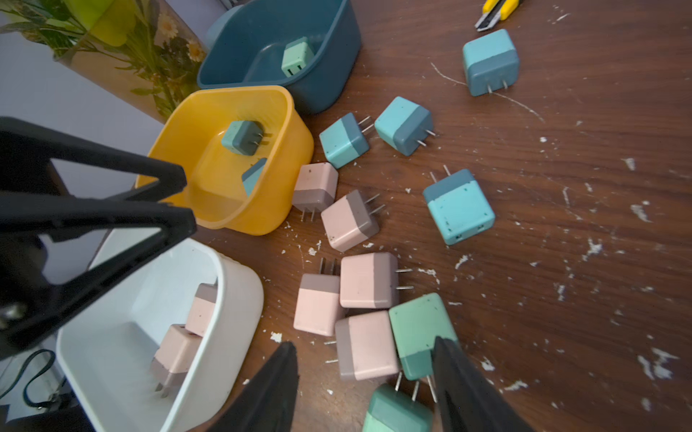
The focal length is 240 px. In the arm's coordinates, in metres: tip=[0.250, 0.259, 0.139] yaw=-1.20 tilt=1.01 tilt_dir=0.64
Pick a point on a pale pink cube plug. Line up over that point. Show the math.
Pale pink cube plug: at (369, 348)
Going straight down, the gripper lands at: (410, 355)
Gap right in the picture: about -0.030 m
Gap up in the picture: about 0.004 m
Picture right, in the arm's axes = (cos(yaw), sin(yaw)) = (cos(-1.20), sin(-1.20)) = (0.362, -0.932)
Picture up, in the arm's axes = (-sin(yaw), cos(yaw)) = (0.932, 0.362)
Move = gap right * picture right + gap up * picture up = -0.030 * (0.362, -0.932) + 0.004 * (0.932, 0.362) = (-0.007, 0.029) m
Goal = tip + move = (0.250, 0.259) + (-0.007, 0.029) = (0.243, 0.288) m
Distance to move = sqrt((-0.007)^2 + 0.029^2) = 0.030 m
Already lined up (within 0.02 m)? 0.030 >= 0.02, so no
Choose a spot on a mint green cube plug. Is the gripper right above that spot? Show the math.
Mint green cube plug: at (418, 328)
Going straight down, the gripper lands at: (410, 355)
Gap right in the picture: about 0.008 m
Gap up in the picture: about 0.016 m
Picture right, in the arm's axes = (cos(yaw), sin(yaw)) = (cos(-1.20), sin(-1.20)) = (0.362, -0.932)
Picture up, in the arm's axes = (-sin(yaw), cos(yaw)) = (0.932, 0.362)
Move = gap right * picture right + gap up * picture up = 0.008 * (0.362, -0.932) + 0.016 * (0.932, 0.362) = (0.018, -0.002) m
Goal = tip + move = (0.250, 0.259) + (0.018, -0.002) = (0.268, 0.257) m
Distance to move = sqrt(0.018^2 + (-0.002)^2) = 0.018 m
Lined up (within 0.02 m)? 0.018 < 0.02, so yes
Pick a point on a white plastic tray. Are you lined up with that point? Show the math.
White plastic tray: at (240, 296)
Going straight down, the gripper lands at: (410, 355)
Gap right in the picture: about -0.153 m
Gap up in the picture: about 0.045 m
Picture right, in the arm's axes = (cos(yaw), sin(yaw)) = (cos(-1.20), sin(-1.20)) = (0.362, -0.932)
Picture up, in the arm's axes = (-sin(yaw), cos(yaw)) = (0.932, 0.362)
Move = gap right * picture right + gap up * picture up = -0.153 * (0.362, -0.932) + 0.045 * (0.932, 0.362) = (-0.013, 0.159) m
Goal = tip + move = (0.250, 0.259) + (-0.013, 0.159) = (0.237, 0.418) m
Distance to move = sqrt((-0.013)^2 + 0.159^2) = 0.160 m
Lined up (within 0.02 m)? 0.160 >= 0.02, so no
